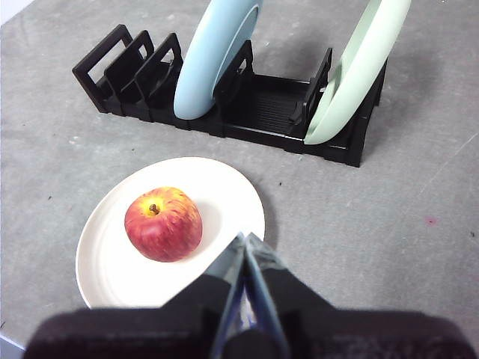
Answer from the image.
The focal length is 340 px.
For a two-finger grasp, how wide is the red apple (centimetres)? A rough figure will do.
approx. 7 centimetres

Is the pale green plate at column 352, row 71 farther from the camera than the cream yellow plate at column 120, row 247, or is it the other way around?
the cream yellow plate

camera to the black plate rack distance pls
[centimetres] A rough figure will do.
approx. 47 centimetres

